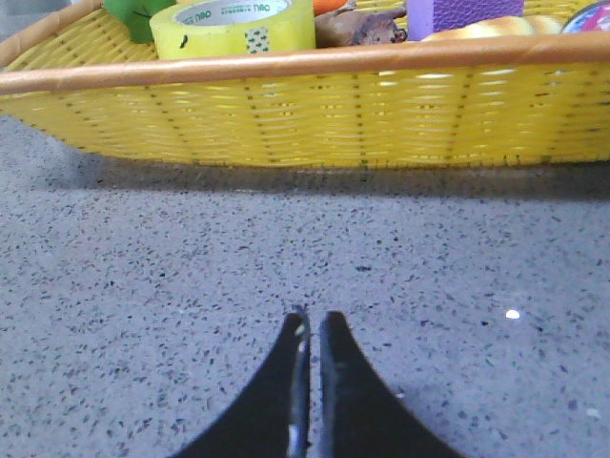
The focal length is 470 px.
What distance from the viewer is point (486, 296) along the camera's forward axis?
0.567 feet

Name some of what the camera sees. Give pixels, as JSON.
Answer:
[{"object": "purple block", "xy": [458, 10]}]

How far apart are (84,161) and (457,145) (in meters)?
0.22

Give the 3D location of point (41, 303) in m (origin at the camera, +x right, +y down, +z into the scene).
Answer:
(-0.110, 0.035, 0.193)

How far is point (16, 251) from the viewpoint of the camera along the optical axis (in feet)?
0.73

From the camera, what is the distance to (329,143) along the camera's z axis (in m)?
0.22

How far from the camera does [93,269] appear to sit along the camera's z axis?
20.7cm

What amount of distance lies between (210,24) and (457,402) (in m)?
0.31

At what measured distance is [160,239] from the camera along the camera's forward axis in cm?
21.9

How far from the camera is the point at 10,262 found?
8.50 inches

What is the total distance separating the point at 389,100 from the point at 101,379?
149 millimetres

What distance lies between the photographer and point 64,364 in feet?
0.55

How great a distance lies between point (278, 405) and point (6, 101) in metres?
0.22

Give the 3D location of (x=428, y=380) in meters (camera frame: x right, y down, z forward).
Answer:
(0.038, 0.051, 0.149)

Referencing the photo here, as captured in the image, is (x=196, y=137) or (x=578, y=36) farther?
(x=196, y=137)

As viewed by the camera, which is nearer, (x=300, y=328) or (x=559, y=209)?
(x=300, y=328)

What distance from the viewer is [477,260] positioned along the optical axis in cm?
18.8

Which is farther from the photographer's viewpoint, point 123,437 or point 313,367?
point 123,437
